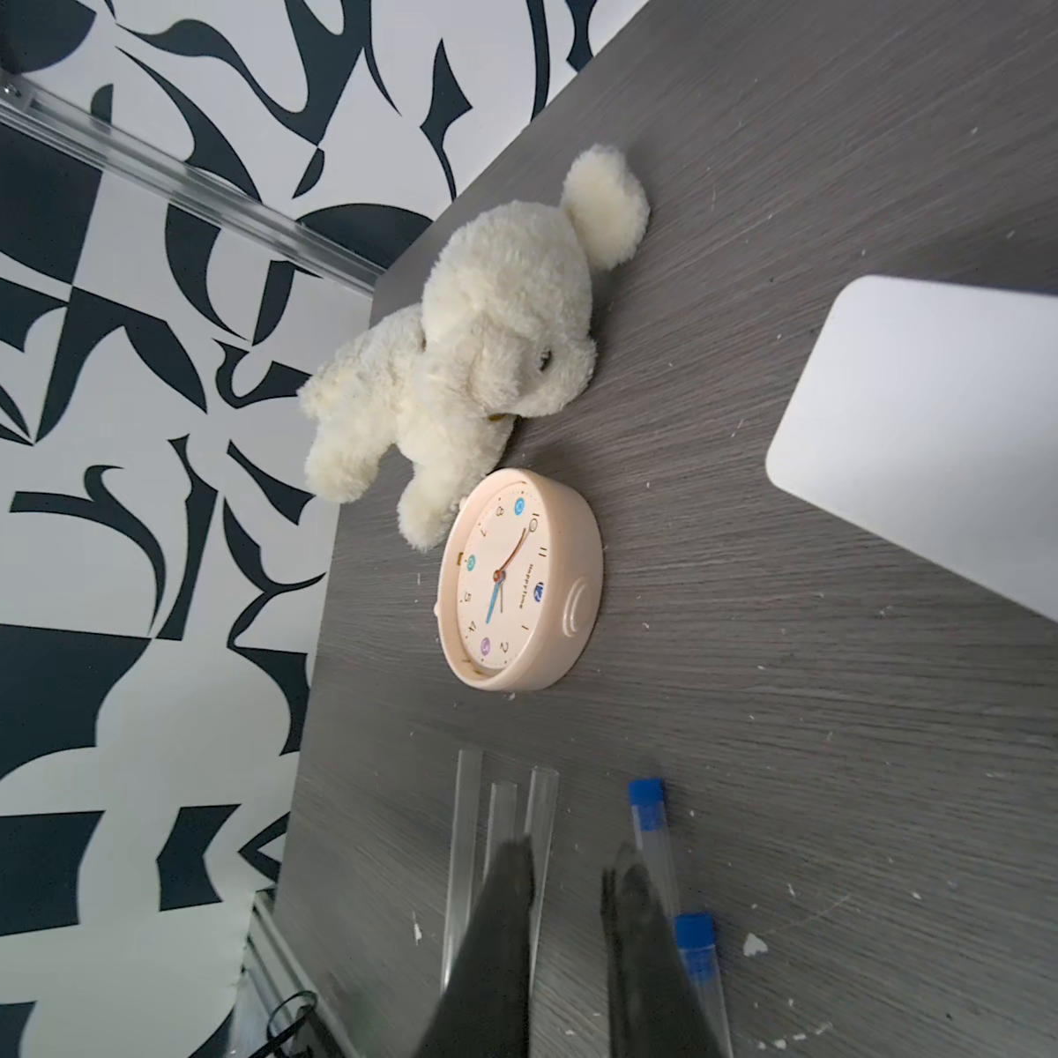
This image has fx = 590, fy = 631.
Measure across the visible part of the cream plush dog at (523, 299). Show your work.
Actual size ≈ 27.6 cm
Edge pixels: (337, 501), (636, 179)
Size in pixels = √((636 − 337)² + (501 − 179)²) = 439 px
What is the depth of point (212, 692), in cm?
65.1
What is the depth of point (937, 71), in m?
0.24
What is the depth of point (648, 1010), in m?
0.06
